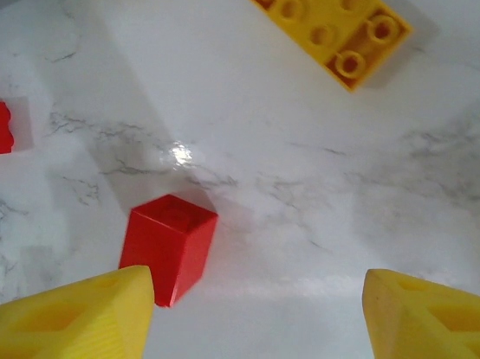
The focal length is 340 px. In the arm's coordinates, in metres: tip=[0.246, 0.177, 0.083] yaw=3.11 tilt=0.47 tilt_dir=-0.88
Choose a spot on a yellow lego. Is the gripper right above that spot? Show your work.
Yellow lego: pixel (336, 19)
Going straight down, the gripper lands at: (308, 218)
Offset right in the image ≈ 0.013 m
Offset up in the image ≈ 0.083 m
Image right, in the arm's axes = (cos(yaw), sin(yaw)) = (cos(3.11), sin(3.11)) = (-1.000, 0.032)
Image up, in the arm's axes = (-sin(yaw), cos(yaw)) = (-0.032, -1.000)
Move = offset right × image right + offset up × image up = 0.013 × (-1.000, 0.032) + 0.083 × (-0.032, -1.000) = (-0.016, -0.083) m
Target = tip + move = (0.246, 0.177) + (-0.016, -0.083) = (0.230, 0.094) m
Distance to move = √((-0.016)² + (-0.083)²) = 0.085 m
Lined up (within 0.02 m)? 0.085 ≥ 0.02, so no
